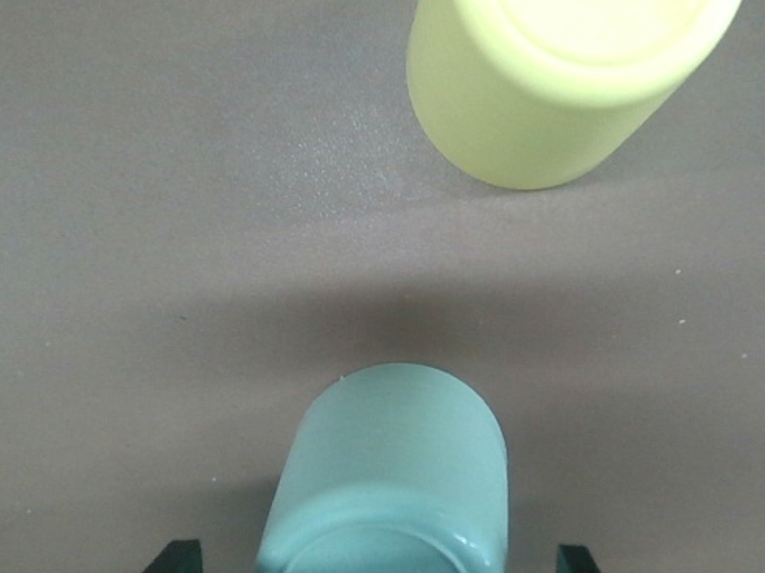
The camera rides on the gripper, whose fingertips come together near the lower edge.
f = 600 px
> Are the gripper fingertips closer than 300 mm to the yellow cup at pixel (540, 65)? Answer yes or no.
yes
